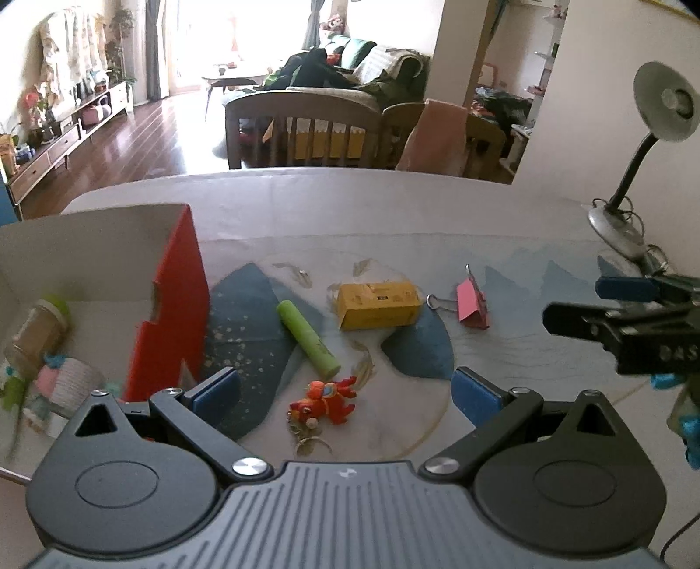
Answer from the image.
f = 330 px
1. Let me know the depth of the patterned mat located at (416, 350). I need it in centimeters.
28.6cm
2. Which is farther from the spot the photo was taken from, the red-and-white cardboard box located at (169, 307) or the pink binder clip located at (471, 304)?
the pink binder clip
3. Let me know the depth of the green tube located at (307, 338). I need it in centimeters.
26.4cm
4. From the camera, how far is point (149, 424)? I need it in centimeters.
8.0cm
5. How far is the red fish keychain located at (326, 398) from me, looking through this camera? I need it in centimeters.
22.9cm
6. Work out how far point (236, 174) is from the camera's viewpoint. I need it in centimeters.
46.9cm
7. Depth ordering question: the yellow box located at (379, 304) in front of point (254, 156) relative to the camera?
yes
